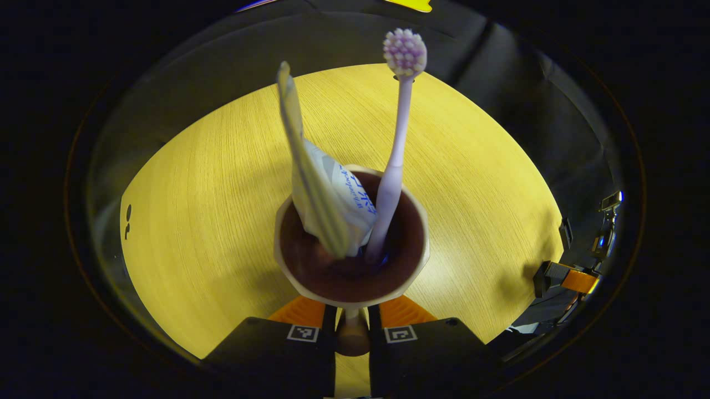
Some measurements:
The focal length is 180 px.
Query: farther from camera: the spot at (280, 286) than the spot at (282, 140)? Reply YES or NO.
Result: NO.
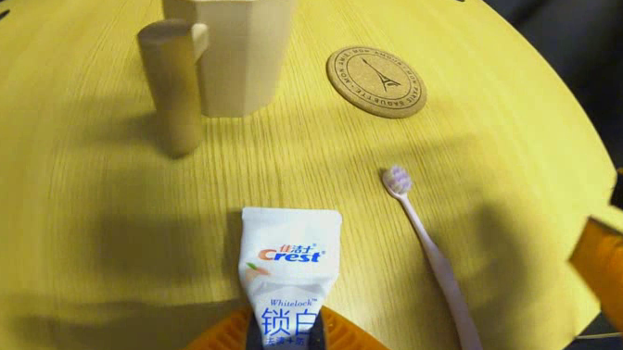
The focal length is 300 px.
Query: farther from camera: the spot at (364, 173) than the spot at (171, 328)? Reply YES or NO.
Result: YES.
